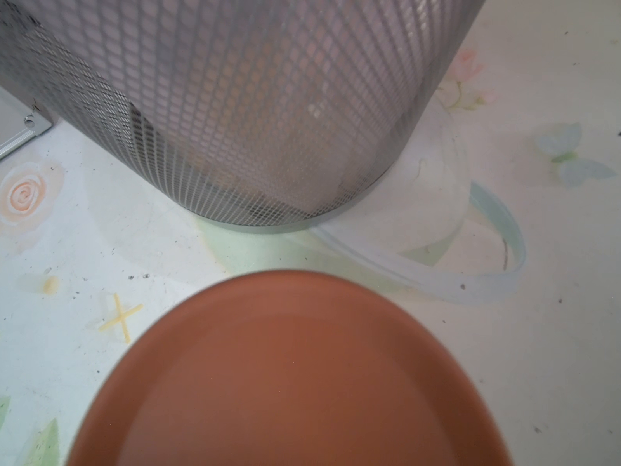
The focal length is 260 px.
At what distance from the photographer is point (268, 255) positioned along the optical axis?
0.172 meters

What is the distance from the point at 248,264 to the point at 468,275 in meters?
0.136

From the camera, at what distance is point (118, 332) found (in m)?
0.158

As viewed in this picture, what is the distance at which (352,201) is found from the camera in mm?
177

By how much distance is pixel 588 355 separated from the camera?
153 millimetres

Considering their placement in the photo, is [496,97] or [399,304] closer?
[399,304]

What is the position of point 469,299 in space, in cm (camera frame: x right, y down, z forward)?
(9.2, 3.7, 16.2)

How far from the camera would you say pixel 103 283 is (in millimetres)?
169

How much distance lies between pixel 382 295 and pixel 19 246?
0.268 meters

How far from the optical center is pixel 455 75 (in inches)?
8.31

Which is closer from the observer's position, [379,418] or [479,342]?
[379,418]

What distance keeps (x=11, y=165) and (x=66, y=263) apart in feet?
0.361

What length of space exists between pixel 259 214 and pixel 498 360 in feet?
0.500

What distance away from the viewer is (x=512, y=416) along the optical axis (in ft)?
0.473

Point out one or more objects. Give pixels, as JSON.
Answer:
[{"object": "mesh bin", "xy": [243, 121]}]

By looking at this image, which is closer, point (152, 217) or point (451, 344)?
point (451, 344)

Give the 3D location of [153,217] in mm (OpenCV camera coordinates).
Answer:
(-117, -11, 183)

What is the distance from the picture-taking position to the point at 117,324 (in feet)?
0.525
